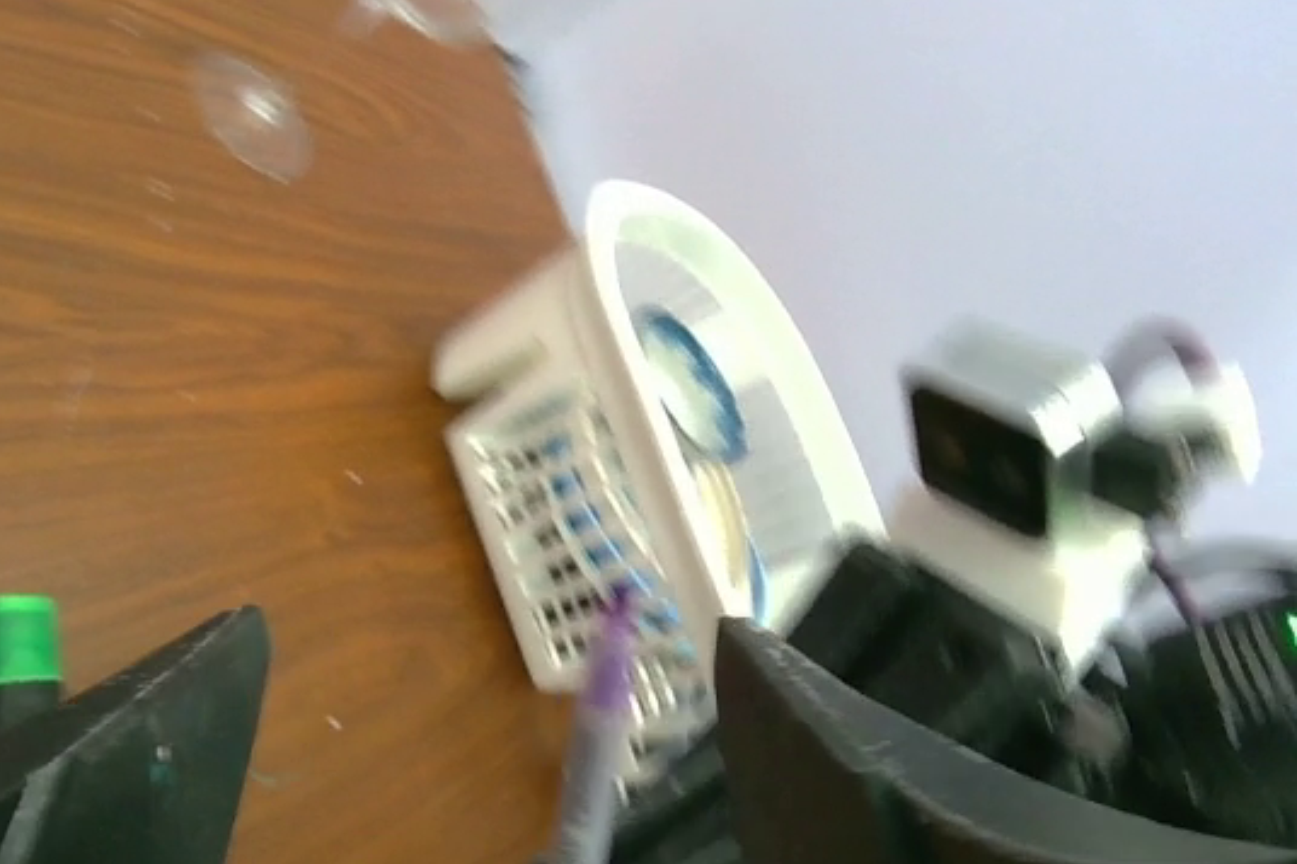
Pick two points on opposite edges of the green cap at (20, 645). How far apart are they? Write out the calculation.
True size ≈ 3.1 cm
Endpoints: (20, 596), (20, 681)
Size in pixels = 681 - 596 = 85 px
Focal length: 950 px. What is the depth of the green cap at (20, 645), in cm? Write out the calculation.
Depth = focal length * true size / size in pixels = 950 * 3.1 / 85 = 34.6 cm
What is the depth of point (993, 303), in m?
0.731
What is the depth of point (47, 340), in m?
0.412
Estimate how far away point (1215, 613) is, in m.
0.247
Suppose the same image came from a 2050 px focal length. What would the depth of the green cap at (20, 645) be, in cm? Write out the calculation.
Depth = focal length * true size / size in pixels = 2050 * 3.1 / 85 = 74.8 cm
